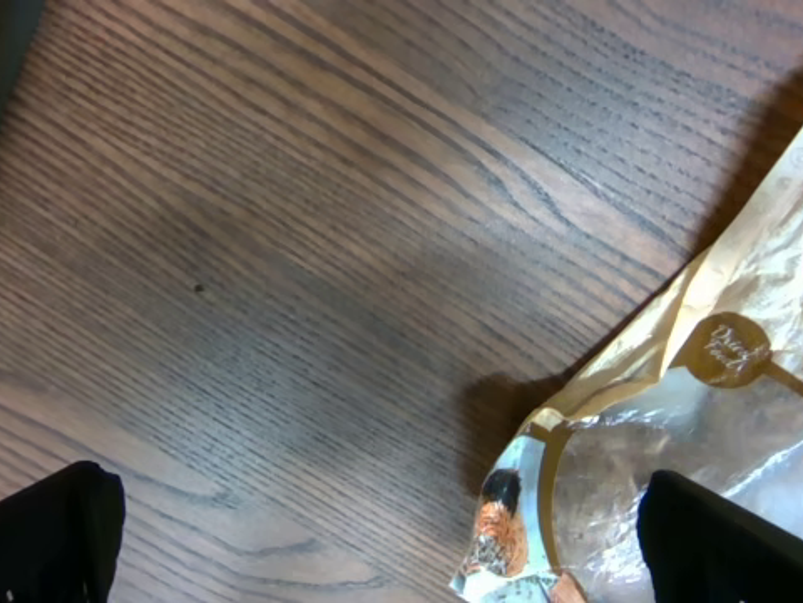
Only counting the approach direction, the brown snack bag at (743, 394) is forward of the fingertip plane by 6.0cm.
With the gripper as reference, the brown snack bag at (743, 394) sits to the right.
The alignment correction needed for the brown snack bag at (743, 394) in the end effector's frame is 10.9cm to the right and 2.2cm down.
